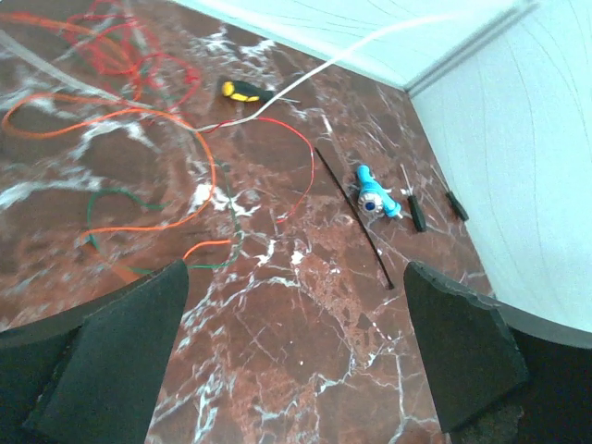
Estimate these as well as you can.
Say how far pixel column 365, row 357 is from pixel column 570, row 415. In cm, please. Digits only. 41.6
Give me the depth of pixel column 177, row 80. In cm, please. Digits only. 43.4
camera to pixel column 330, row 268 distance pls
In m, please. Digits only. 0.477
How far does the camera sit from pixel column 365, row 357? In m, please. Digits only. 0.454
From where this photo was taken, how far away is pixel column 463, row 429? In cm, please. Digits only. 9.9
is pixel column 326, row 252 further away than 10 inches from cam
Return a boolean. true
